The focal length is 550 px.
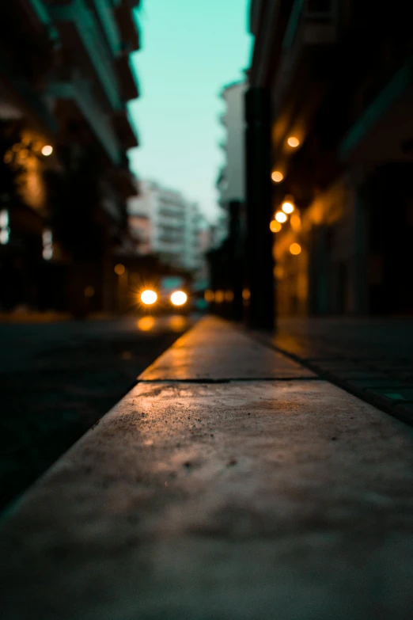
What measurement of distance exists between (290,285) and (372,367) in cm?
2671

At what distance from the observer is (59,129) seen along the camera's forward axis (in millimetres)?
23703

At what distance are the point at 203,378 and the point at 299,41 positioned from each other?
1547 centimetres

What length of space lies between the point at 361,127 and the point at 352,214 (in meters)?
5.11

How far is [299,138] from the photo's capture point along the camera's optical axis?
77.9 feet

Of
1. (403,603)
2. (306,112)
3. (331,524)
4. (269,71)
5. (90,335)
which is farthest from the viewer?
(269,71)

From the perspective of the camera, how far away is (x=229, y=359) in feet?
13.2

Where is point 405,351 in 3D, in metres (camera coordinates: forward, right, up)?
(4.68, 1.69, -0.36)

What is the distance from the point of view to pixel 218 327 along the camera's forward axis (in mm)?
10703

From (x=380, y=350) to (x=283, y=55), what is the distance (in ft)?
67.7

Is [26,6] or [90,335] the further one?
[26,6]

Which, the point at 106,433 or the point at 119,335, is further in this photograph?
the point at 119,335

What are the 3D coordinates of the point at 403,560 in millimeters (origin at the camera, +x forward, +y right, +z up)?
(989, 355, -449)

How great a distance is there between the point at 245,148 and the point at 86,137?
63.8ft

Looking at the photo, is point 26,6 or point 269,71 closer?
point 26,6

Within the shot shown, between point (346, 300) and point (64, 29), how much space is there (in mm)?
15205

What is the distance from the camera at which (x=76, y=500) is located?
123 cm

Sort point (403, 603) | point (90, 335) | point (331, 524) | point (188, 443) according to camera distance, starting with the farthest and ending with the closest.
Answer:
point (90, 335), point (188, 443), point (331, 524), point (403, 603)

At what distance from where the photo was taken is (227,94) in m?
58.2

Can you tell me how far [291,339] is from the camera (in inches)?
252

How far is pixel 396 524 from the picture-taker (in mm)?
1103

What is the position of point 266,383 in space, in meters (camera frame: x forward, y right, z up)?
(2.80, 0.30, -0.37)

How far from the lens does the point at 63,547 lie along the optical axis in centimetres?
103
